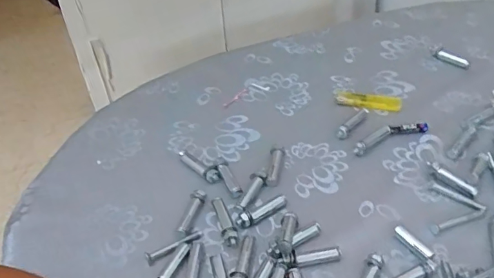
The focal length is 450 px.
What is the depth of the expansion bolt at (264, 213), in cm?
43.7
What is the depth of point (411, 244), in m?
0.401
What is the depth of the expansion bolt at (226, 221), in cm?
43.7
